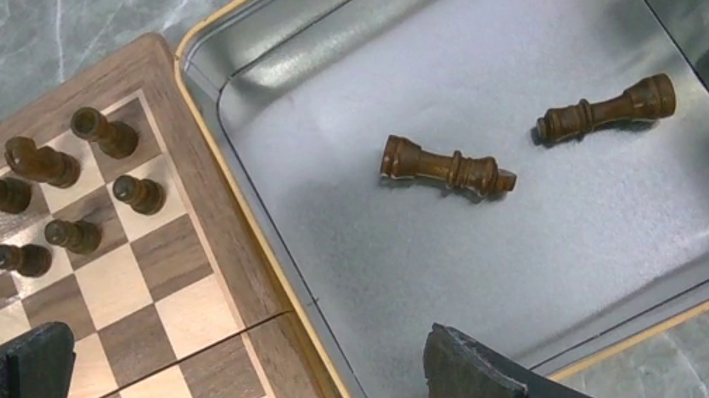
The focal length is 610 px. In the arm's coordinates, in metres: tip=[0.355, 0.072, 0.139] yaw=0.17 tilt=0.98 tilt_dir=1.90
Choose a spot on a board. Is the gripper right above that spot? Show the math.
Board: pixel (200, 374)
Where the gripper would land: (307, 336)
Gap right in the picture ≈ -0.053 m
Gap up in the picture ≈ -0.017 m
Picture right, in the arm's axes = (cos(yaw), sin(yaw)) = (cos(0.17), sin(0.17)) = (0.986, 0.169)
Picture up, in the arm's axes = (-sin(yaw), cos(yaw)) = (-0.169, 0.986)
Move = gap right × picture right + gap up × picture up = -0.053 × (0.986, 0.169) + (-0.017) × (-0.169, 0.986) = (-0.049, -0.026) m
Target = tip + move = (0.355, 0.072) + (-0.049, -0.026) = (0.306, 0.046) m
Length of the move = √((-0.049)² + (-0.026)²) = 0.055 m
Lined up (within 0.02 m)? 0.055 ≥ 0.02, so no
